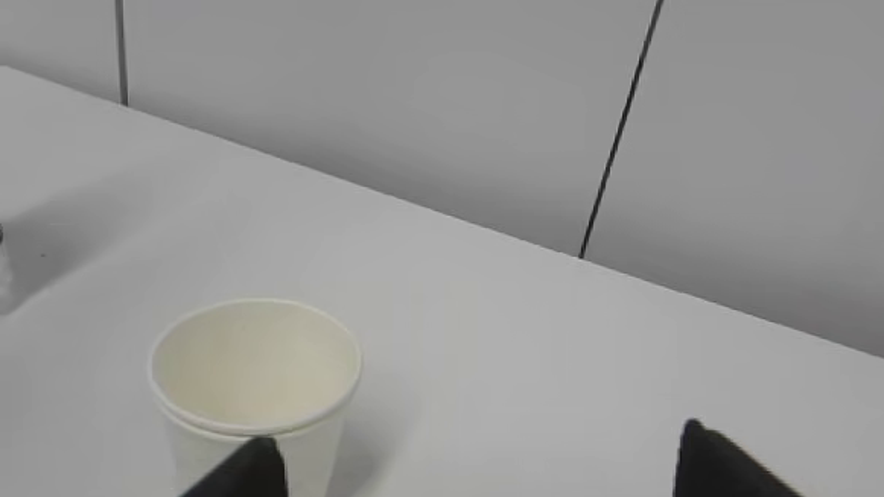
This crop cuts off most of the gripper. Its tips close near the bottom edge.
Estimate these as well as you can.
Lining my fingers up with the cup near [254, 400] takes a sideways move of 8.9cm left.
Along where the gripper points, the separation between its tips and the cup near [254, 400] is 16.4cm.
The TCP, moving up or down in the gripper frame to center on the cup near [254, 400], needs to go 7.8cm down.
